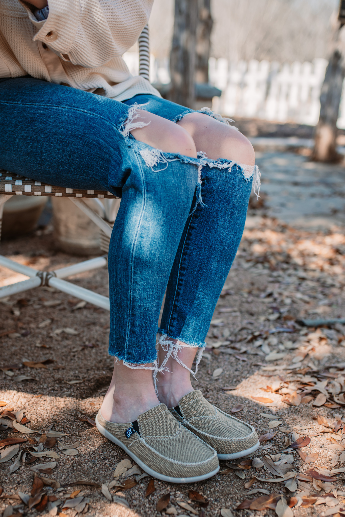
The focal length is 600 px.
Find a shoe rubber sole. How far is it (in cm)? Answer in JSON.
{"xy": [146, 467], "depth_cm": 96.7}
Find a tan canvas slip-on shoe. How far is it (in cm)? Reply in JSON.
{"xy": [163, 446], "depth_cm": 97.0}
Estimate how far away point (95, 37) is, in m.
1.01
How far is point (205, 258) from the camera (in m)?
1.03
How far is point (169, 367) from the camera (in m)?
1.06
